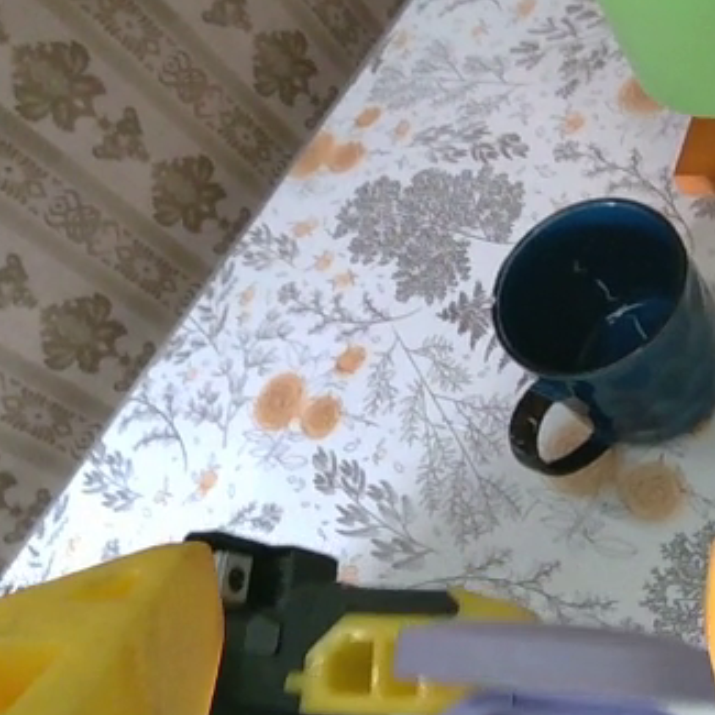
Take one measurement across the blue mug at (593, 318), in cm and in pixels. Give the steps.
Real size: about 11.3 cm
Endpoints: (556, 211), (637, 444)
Size in pixels = sqrt((637 - 556)^2 + (444 - 211)^2) = 247 px
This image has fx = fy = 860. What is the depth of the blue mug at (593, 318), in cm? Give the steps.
Distance from the camera = focal length * real size / size in pixels = 860 * 11.3 / 247 = 39.3 cm
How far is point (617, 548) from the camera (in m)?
0.386
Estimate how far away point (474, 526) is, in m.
0.429
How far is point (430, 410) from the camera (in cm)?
48.4
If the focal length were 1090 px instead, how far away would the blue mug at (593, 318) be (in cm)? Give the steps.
Distance from the camera = focal length * real size / size in pixels = 1090 * 11.3 / 247 = 49.9 cm
